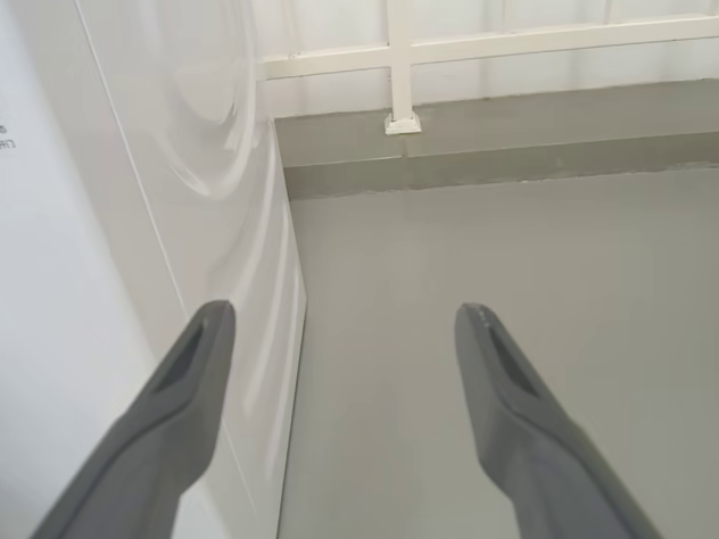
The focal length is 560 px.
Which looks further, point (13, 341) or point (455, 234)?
point (455, 234)

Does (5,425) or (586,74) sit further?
(586,74)

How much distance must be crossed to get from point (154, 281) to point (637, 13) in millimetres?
1095

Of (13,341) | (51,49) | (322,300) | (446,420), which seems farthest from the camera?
(322,300)

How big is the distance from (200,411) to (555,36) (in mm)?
1124

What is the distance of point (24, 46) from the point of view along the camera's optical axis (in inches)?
7.70

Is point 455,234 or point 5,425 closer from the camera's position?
point 5,425

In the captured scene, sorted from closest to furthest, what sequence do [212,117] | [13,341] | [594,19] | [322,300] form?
1. [13,341]
2. [212,117]
3. [322,300]
4. [594,19]

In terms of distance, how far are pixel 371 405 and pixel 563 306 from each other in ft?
0.992

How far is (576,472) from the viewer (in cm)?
7.0

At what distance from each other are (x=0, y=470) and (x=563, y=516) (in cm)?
38.3

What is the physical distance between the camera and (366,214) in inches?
41.17

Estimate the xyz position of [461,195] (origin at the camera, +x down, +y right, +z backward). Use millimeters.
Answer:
(-139, 189, -1058)

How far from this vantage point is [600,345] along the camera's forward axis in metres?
0.694

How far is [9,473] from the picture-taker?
0.339 meters

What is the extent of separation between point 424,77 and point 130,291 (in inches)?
40.50

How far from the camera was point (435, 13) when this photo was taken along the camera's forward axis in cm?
105.8

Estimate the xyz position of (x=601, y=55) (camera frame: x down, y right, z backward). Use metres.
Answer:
(-0.429, 0.482, -1.142)

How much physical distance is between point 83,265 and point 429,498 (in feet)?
1.380

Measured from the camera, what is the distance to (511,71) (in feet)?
3.818

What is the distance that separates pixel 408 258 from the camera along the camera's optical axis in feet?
2.962

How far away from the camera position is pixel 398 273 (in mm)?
873

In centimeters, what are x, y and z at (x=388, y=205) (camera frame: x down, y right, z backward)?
(-12.0, 5.3, -105.7)
